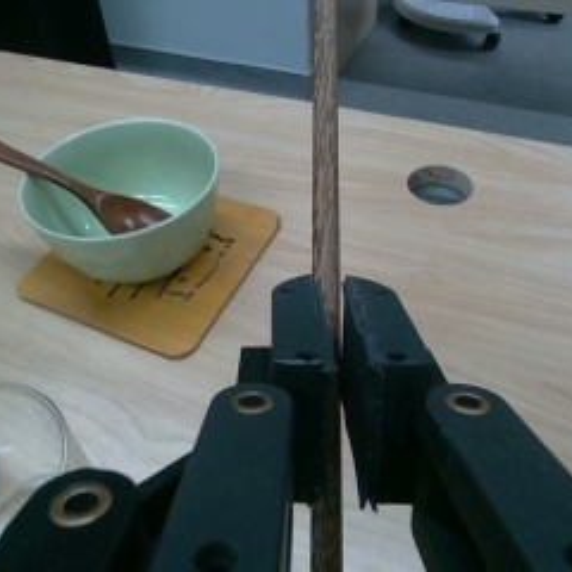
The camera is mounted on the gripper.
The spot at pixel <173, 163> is 44 mm above the table.
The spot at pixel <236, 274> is 0 mm above the table.
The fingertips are 165 mm off the table.
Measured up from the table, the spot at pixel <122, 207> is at 41 mm.
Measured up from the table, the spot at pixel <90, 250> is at 60 mm.
